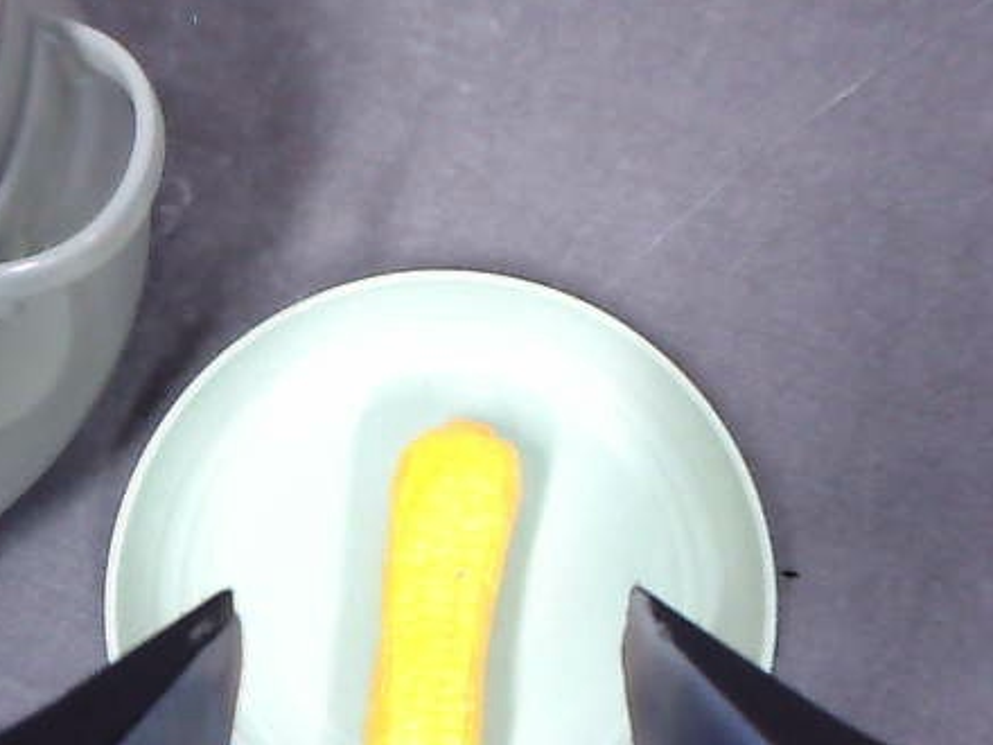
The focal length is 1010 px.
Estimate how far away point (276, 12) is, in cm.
38.7
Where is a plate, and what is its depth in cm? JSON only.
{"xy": [253, 500], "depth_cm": 32.8}
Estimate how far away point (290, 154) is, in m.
0.370
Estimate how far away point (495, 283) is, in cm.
32.7
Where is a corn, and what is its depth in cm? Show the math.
Pixel: (459, 477)
Edges: (379, 650), (484, 665)
Apparent size = √((484 - 379)² + (665 - 650)²) = 106 px
True size ≈ 3.0 cm
Depth = focal length × true size / apparent size = 1010 × 3.0 / 106 = 28.6 cm
